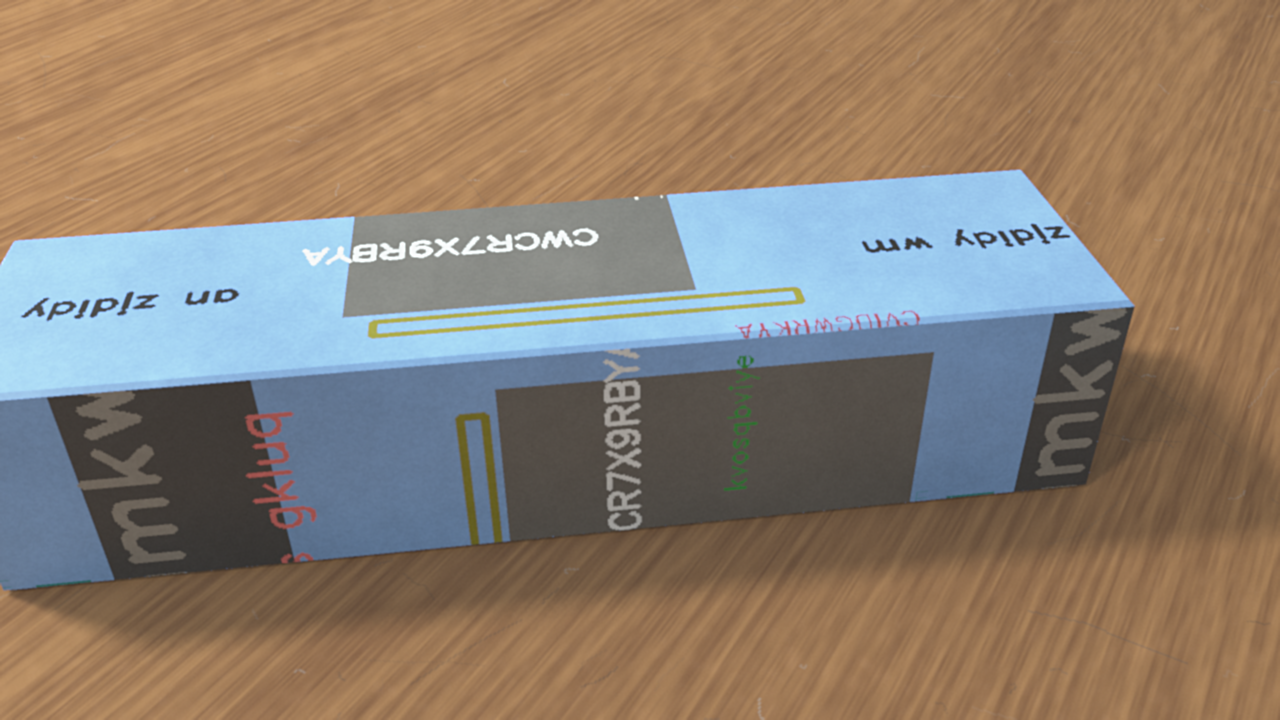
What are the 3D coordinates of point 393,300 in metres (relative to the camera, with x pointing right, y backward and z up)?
(-0.039, -0.193, 0.009)

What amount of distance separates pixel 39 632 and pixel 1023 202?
0.586 ft

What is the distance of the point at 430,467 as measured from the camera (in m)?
0.192

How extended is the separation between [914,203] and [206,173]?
0.619 feet

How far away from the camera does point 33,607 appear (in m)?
0.193

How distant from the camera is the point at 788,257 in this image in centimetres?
20.3

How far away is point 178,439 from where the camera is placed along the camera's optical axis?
18.3cm

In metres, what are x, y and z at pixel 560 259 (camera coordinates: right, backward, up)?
(-0.013, -0.203, 0.017)

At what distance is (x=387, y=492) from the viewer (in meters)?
0.194

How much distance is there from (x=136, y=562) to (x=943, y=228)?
145mm

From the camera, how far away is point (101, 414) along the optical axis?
178 millimetres

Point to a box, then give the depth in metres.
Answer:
(540, 372), 0.184 metres

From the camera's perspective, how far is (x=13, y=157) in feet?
1.059

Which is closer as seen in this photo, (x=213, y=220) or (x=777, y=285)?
(x=777, y=285)

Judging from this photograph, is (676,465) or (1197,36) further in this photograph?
(1197,36)

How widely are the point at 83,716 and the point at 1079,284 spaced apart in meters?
0.165

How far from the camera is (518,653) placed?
0.607 ft

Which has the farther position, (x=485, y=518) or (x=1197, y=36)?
(x=1197, y=36)
